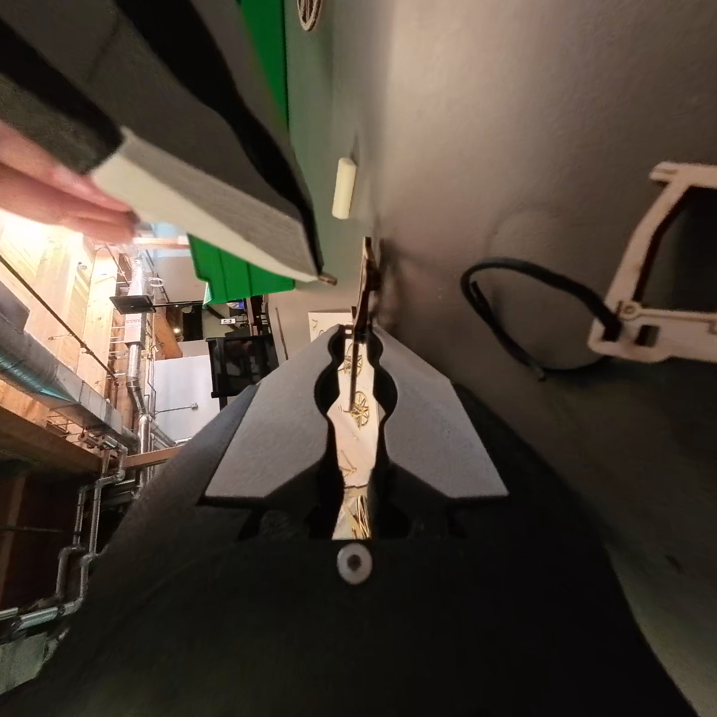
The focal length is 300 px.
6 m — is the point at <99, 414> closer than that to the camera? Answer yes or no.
Yes

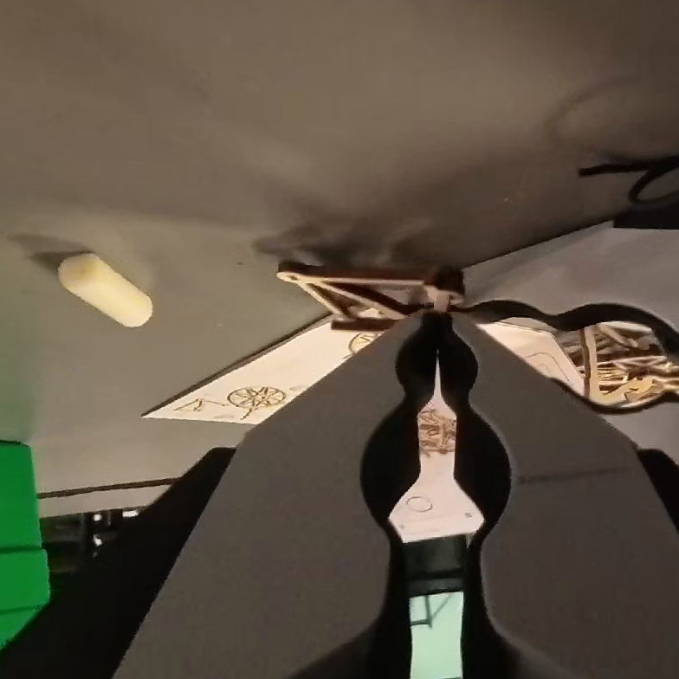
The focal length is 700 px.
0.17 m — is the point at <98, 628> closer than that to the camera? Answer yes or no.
Yes

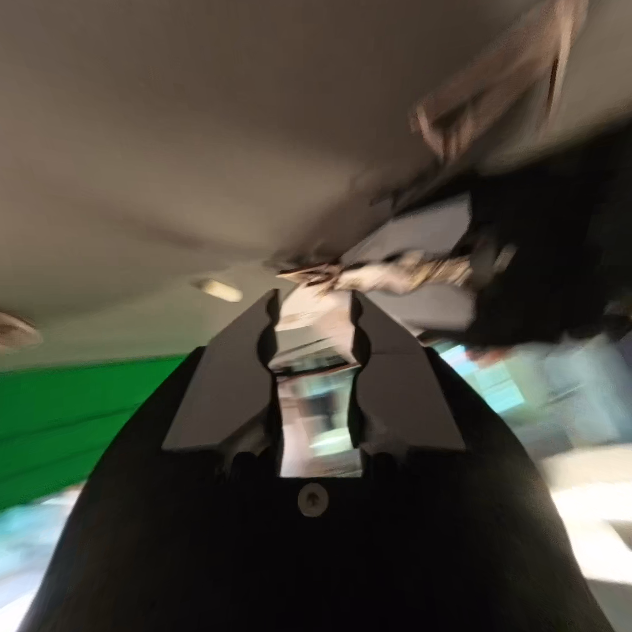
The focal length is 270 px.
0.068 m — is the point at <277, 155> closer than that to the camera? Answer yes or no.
No

